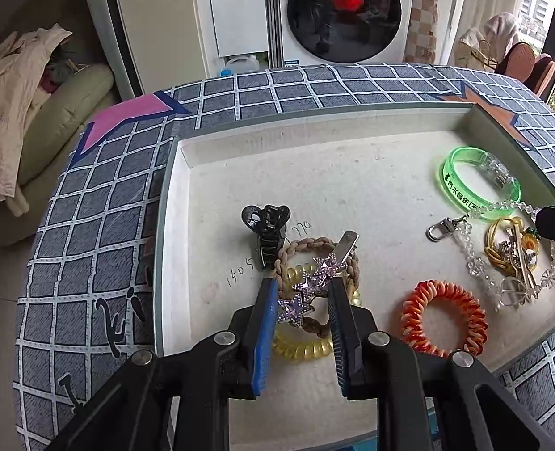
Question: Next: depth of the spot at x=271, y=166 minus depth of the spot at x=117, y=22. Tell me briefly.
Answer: -394 millimetres, approximately.

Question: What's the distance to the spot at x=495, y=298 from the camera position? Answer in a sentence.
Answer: I'd estimate 131 millimetres.

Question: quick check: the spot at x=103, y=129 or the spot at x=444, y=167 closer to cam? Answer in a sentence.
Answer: It's the spot at x=444, y=167.

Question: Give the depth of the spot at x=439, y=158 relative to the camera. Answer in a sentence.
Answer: The camera is 206 millimetres from the spot at x=439, y=158.

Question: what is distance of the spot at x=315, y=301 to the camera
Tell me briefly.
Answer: About 140 millimetres.

